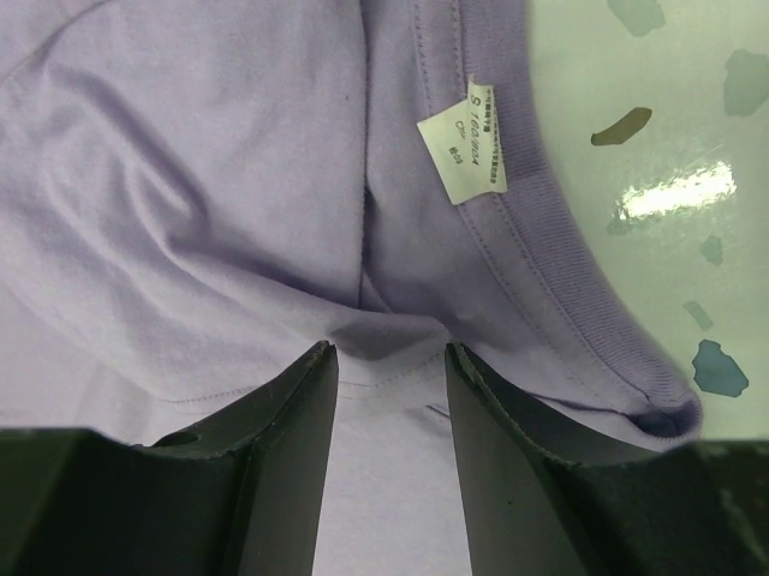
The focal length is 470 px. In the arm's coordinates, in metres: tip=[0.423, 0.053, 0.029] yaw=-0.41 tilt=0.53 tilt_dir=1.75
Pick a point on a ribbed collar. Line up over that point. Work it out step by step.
Ribbed collar: at (566, 300)
Spot straight below the gripper: (398, 338)
Gap right in the image ~ 0.050 m
Gap up in the image ~ 0.018 m
Image right, in the arm's axes = (cos(yaw), sin(yaw)) = (cos(-0.41), sin(-0.41)) = (0.917, -0.399)
Image up, in the arm's axes = (-sin(yaw), cos(yaw)) = (0.399, 0.917)
Move = gap right * image right + gap up * image up = 0.050 * (0.917, -0.399) + 0.018 * (0.399, 0.917) = (0.053, -0.003) m
Target = tip + move = (0.423, 0.053) + (0.053, -0.003) = (0.476, 0.050) m
Distance to move = sqrt(0.053**2 + (-0.003)**2) = 0.053 m
Lined up before moving (within 0.02 m)? 0.053 >= 0.02, so no
